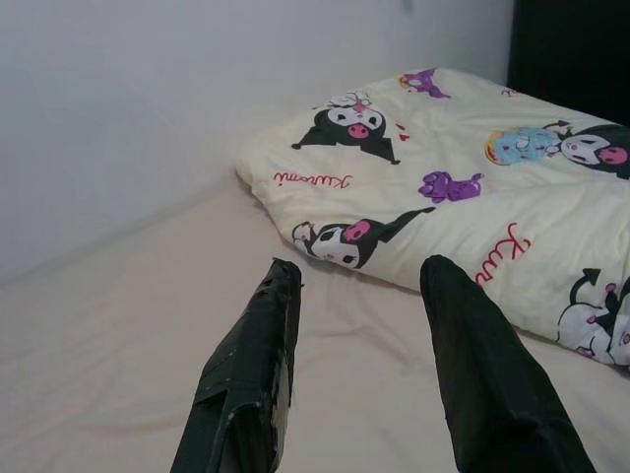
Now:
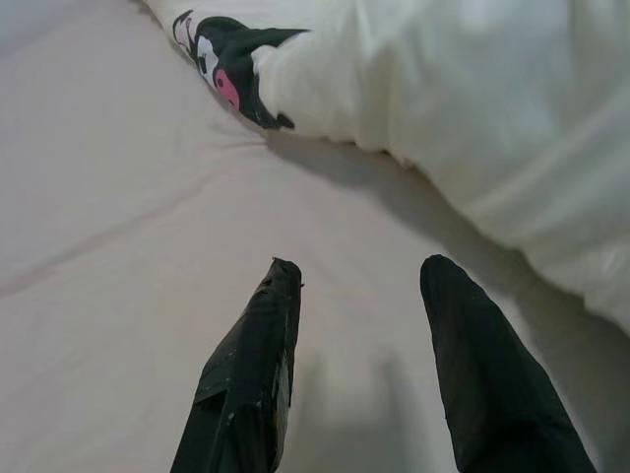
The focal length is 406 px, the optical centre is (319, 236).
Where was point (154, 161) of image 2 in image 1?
hidden
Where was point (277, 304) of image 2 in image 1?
on the gripper
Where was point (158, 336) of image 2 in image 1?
out of view
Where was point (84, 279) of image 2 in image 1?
hidden
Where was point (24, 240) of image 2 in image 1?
[182, 384]
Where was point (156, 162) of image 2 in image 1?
hidden
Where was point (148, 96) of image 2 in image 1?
hidden
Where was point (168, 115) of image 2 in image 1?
hidden
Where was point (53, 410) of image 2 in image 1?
out of view
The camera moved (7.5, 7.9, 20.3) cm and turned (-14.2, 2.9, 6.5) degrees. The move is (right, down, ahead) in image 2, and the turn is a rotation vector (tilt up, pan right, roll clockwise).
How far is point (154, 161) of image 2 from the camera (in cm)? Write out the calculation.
Match in image 1: hidden, so can't triangulate
Depth ≈ 39.4 cm
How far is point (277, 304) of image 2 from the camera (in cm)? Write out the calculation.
Match in image 1: it moves with the camera, so can't triangulate
Depth ≈ 8.4 cm
